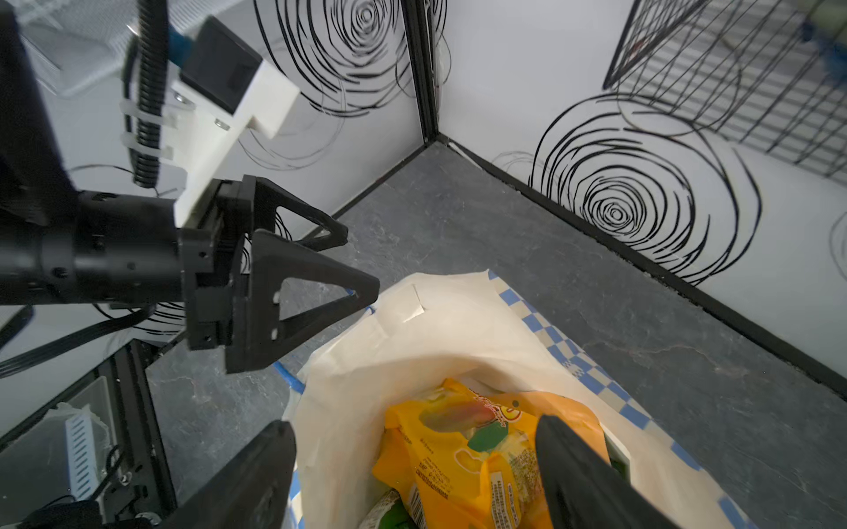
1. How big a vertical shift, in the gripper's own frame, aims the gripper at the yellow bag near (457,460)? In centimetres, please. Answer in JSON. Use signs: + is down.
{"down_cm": 17}
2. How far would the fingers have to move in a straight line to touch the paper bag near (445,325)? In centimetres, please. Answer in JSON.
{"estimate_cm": 18}
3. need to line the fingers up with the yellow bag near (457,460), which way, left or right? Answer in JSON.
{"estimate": "right"}
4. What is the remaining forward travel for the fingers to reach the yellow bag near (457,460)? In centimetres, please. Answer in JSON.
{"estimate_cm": 9}
